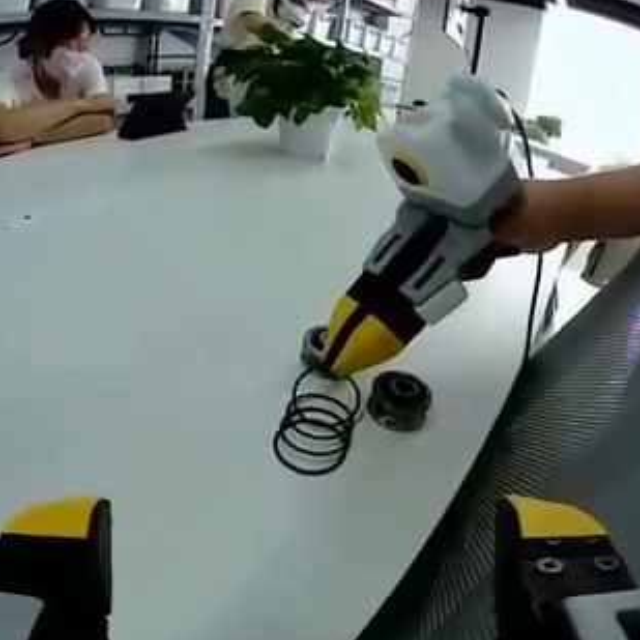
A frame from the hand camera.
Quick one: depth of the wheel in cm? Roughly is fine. roughly 27cm
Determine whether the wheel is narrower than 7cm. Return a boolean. true
